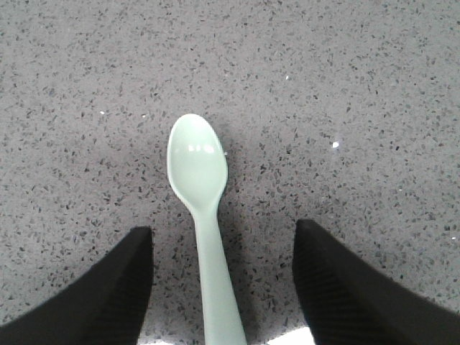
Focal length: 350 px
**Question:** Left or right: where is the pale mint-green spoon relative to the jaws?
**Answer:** left

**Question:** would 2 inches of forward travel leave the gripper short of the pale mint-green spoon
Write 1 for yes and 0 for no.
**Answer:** 1

